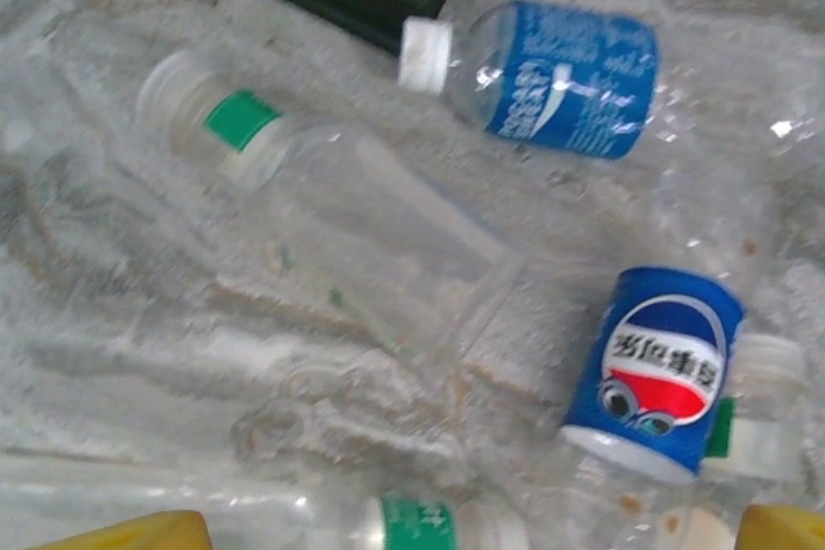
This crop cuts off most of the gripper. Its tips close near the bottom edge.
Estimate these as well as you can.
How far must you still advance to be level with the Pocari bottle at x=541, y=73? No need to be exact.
Approx. 0.21 metres.

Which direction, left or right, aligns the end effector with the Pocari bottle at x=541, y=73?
The answer is right.

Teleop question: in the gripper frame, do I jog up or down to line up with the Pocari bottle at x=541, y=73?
Move up.

